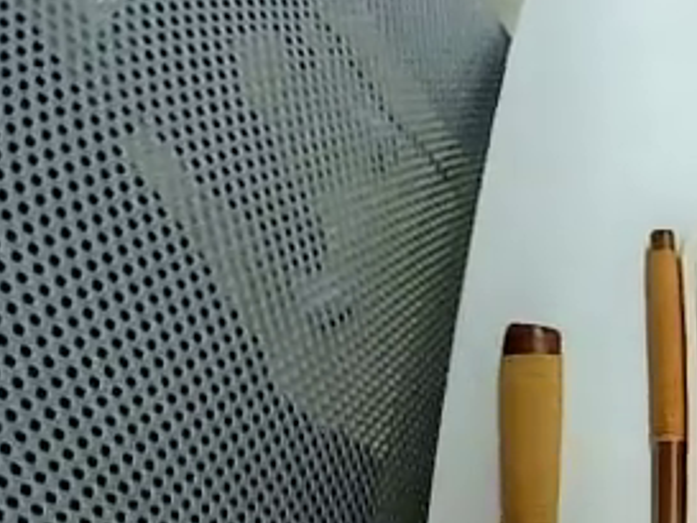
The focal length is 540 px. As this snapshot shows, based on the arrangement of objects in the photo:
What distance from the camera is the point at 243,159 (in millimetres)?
128

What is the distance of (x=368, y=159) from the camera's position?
16.2 centimetres

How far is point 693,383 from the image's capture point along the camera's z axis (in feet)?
0.383

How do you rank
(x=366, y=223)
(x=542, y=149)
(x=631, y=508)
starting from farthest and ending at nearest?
(x=542, y=149)
(x=366, y=223)
(x=631, y=508)

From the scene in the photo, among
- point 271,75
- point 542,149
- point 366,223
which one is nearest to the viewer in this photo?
point 271,75

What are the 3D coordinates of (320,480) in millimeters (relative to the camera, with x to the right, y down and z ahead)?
(-9, 56, 133)

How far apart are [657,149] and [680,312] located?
67 mm

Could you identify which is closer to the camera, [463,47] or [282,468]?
[282,468]

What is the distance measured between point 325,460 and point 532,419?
0.181ft

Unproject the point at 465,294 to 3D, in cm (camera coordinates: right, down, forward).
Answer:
(3.5, 1.0, 15.8)

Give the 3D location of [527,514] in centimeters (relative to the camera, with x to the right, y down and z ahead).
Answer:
(4.0, 5.9, 11.2)

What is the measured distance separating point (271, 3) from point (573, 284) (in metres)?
0.118

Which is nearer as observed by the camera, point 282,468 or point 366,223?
point 282,468

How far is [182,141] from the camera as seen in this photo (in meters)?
0.115

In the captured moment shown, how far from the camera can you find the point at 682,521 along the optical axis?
100 mm

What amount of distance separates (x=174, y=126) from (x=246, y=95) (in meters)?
0.023

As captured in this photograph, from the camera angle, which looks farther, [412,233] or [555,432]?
[412,233]

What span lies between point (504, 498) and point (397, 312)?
0.066m

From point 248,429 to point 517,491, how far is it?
66 mm

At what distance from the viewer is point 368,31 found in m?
0.166

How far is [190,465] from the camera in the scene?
10.8 centimetres

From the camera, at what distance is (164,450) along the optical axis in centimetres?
10.5

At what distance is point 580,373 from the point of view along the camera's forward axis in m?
0.132
